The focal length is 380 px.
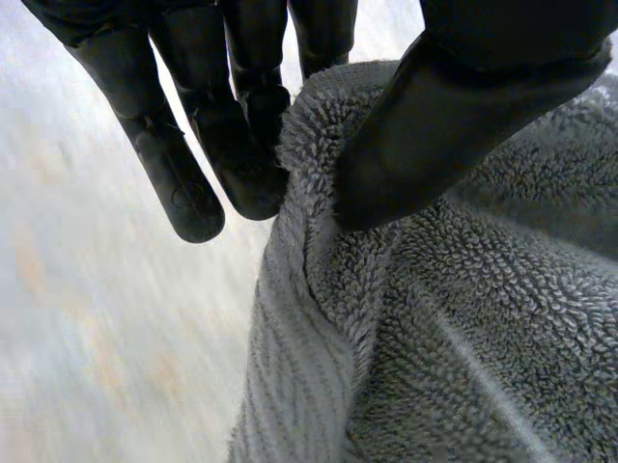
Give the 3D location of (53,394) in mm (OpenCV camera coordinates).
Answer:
(-276, 173, 404)

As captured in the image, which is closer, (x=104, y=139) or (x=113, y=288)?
(x=113, y=288)

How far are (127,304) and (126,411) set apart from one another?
12.0cm

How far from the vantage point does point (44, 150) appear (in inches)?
19.86

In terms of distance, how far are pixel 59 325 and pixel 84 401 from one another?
9.1cm

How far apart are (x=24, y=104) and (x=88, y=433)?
17.39 inches

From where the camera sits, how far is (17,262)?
445 millimetres

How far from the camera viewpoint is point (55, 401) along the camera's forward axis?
15.82 inches

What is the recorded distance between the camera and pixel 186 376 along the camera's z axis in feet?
1.456

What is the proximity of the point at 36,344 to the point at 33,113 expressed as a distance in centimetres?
31.9

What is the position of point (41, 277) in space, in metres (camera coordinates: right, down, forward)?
(-0.319, 0.051, 0.445)

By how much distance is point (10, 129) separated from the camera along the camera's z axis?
50.4 cm

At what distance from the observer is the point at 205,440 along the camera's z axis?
0.423 metres

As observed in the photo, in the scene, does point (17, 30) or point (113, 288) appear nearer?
point (113, 288)

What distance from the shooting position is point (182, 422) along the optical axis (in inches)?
16.69

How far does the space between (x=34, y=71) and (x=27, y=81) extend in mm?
19

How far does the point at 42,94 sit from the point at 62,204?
7.08 inches

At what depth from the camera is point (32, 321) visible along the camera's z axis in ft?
1.397

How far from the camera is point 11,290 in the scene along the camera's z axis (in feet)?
1.419

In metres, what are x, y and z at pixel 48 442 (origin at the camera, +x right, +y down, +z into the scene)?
(-0.269, 0.214, 0.387)

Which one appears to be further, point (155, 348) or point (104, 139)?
point (104, 139)
